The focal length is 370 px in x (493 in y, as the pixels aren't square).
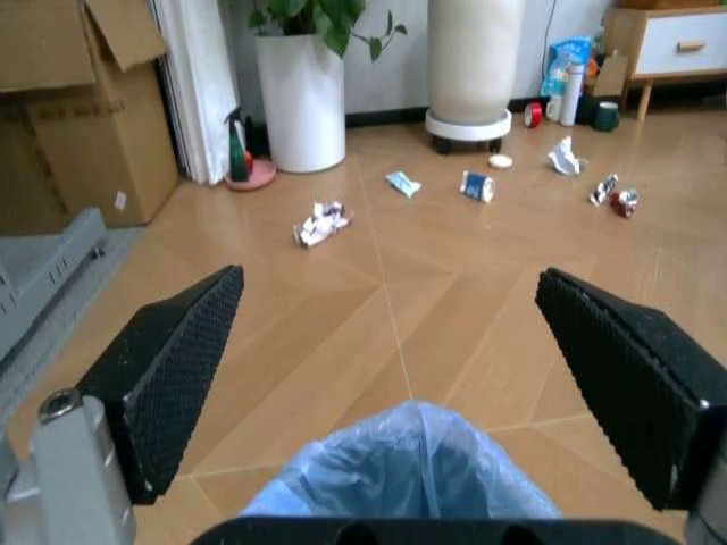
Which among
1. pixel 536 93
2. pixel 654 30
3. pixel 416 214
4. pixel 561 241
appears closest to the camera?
pixel 561 241

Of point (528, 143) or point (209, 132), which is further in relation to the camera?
point (528, 143)

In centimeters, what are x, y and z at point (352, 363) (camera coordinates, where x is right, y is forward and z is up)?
(-1.8, 80.3, -14.4)

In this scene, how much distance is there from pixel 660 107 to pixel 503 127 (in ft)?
3.787

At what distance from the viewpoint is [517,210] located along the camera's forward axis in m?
1.263

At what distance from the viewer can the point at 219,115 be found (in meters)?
1.510

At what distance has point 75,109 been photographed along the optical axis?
3.808 ft

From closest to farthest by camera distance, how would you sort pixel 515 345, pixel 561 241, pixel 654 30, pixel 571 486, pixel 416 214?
1. pixel 571 486
2. pixel 515 345
3. pixel 561 241
4. pixel 416 214
5. pixel 654 30

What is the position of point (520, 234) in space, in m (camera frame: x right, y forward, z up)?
(0.501, 1.154, 0.096)

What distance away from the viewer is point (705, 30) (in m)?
1.719

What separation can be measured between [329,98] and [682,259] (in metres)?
1.248

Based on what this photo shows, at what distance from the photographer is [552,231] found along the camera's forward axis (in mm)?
1160

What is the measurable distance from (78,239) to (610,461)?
138.5 cm

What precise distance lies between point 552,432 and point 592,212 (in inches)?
31.47

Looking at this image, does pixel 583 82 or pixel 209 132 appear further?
pixel 583 82

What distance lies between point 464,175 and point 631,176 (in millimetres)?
657

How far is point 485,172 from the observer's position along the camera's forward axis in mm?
1511

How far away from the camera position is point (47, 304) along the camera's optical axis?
95.6 centimetres

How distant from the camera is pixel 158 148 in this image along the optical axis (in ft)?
4.671

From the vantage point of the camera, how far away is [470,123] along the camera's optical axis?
5.260 feet

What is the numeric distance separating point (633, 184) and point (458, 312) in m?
0.964

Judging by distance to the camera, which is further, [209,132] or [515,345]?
[209,132]

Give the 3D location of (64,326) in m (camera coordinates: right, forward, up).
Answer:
(-0.765, 0.945, -0.098)
